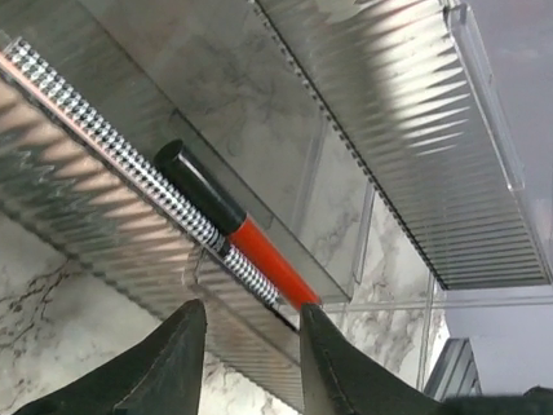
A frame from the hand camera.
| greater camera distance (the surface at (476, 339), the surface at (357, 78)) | The surface at (476, 339) |
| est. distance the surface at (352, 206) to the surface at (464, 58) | 294 millimetres |
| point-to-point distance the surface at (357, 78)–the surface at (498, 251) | 105 millimetres |
